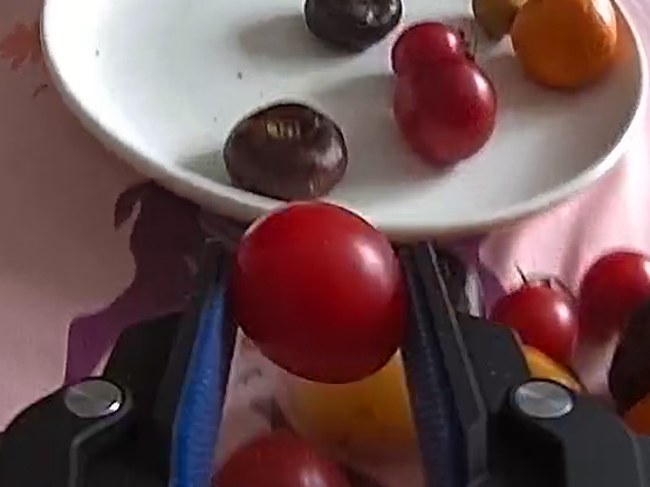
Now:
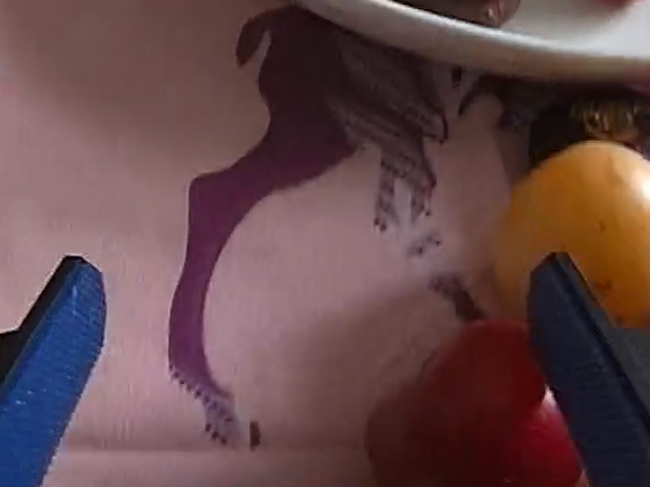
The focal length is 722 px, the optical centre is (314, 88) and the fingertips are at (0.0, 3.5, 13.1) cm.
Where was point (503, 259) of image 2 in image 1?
[295, 388]
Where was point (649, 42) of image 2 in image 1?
[460, 204]
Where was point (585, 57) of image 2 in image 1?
[393, 226]
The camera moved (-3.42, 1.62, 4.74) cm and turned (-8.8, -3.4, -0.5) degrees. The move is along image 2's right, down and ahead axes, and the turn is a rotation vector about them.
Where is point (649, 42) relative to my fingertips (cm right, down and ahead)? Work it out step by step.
Match in image 1: (460, 204)
Lens distortion: too large to triangulate
Depth ≈ 20.5 cm
Right of the camera ≈ 10.3 cm
Down from the camera ≈ -1.4 cm
Offset = (right, down, depth) - fingertips = (10.3, -1.4, 20.5) - (0.0, 3.5, 13.1) = (10.3, -4.9, 7.4) cm
Between the fingers? no
